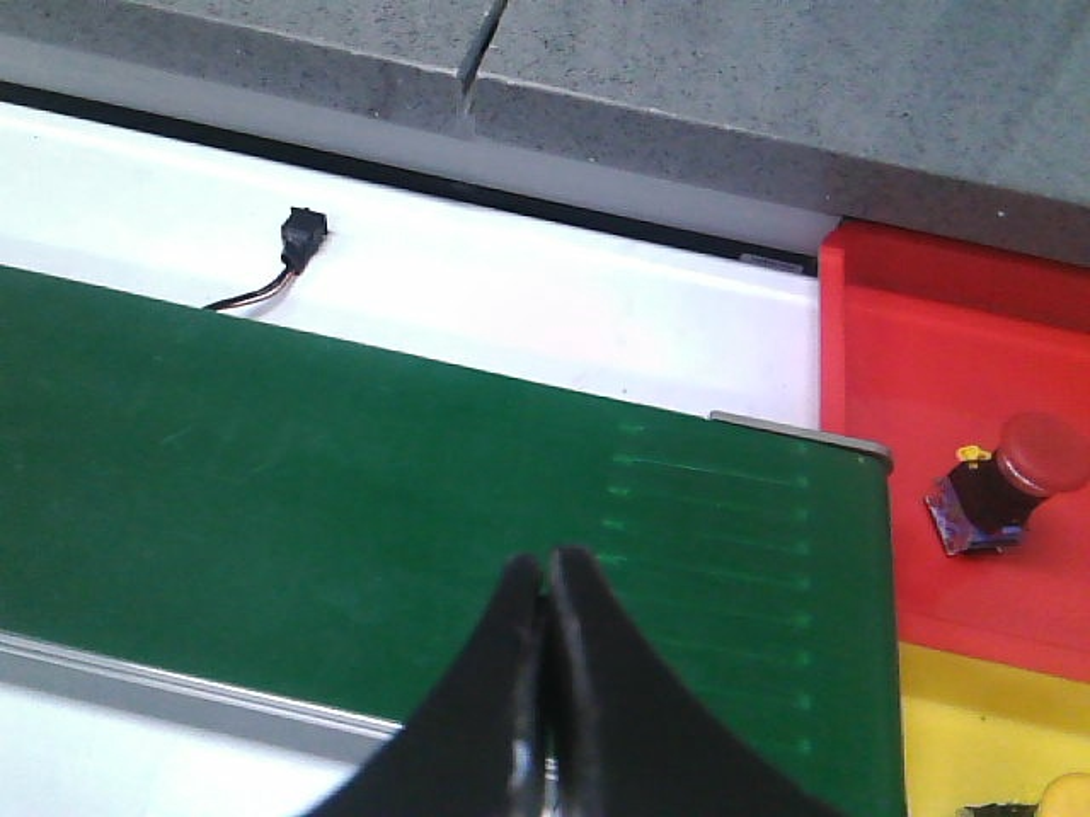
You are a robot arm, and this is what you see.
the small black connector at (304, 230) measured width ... 0.023 meters
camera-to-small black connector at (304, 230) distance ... 0.480 meters
